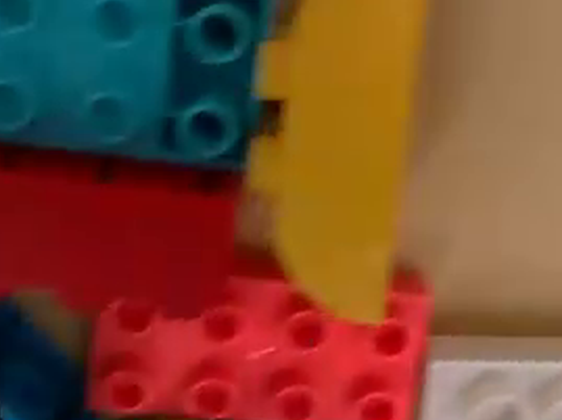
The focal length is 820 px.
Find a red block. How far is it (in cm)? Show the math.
Location: (268, 360)
Opposite edges: (97, 331), (422, 354)
Apparent span = √((422 - 97)² + (354 - 331)²) = 326 px
True span ≈ 6.4 cm
Distance = focal length × true span / apparent span = 820 × 6.4 / 326 = 16.1 cm
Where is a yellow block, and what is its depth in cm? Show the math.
Location: (341, 72)
Opposite edges: (283, 114), (409, 131)
Apparent span = √((409 - 283)² + (131 - 114)²) = 127 px
True span ≈ 2.1 cm
Distance = focal length × true span / apparent span = 820 × 2.1 / 127 = 13.6 cm
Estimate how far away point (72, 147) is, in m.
0.139
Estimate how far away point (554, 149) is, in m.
0.170
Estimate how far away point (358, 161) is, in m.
0.133
